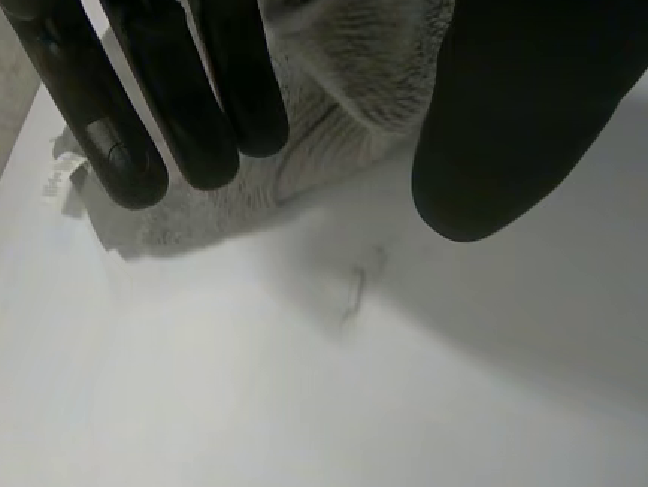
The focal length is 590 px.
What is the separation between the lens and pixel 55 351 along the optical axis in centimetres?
37.7

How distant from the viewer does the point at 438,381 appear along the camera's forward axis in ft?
0.603

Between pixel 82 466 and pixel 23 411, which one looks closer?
pixel 82 466

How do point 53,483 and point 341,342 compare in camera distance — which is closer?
point 341,342

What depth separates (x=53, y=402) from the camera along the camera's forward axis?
361mm

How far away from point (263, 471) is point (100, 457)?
0.423ft

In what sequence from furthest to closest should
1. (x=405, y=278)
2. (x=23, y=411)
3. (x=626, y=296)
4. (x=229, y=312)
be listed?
(x=23, y=411), (x=229, y=312), (x=405, y=278), (x=626, y=296)

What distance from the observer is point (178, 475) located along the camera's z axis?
0.255 metres

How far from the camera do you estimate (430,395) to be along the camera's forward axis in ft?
0.605

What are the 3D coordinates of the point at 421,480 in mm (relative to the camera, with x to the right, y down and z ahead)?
(29, 71, 180)

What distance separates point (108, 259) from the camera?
355 mm

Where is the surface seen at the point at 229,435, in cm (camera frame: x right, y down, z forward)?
(-3.8, 7.7, 23.9)

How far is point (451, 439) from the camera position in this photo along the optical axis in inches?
6.95

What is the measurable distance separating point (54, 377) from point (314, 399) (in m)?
0.231

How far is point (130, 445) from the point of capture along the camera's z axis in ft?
0.942

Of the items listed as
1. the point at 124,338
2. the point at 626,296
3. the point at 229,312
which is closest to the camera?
the point at 626,296

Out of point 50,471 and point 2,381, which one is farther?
point 2,381

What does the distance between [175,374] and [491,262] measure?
0.162 metres

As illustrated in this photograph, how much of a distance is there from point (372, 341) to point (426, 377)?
0.94 inches

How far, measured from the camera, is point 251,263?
0.839 feet

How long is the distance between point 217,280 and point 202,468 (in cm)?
8.0

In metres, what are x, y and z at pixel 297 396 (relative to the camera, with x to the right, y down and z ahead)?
(-0.010, 0.056, 0.219)

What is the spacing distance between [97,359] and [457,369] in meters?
0.228
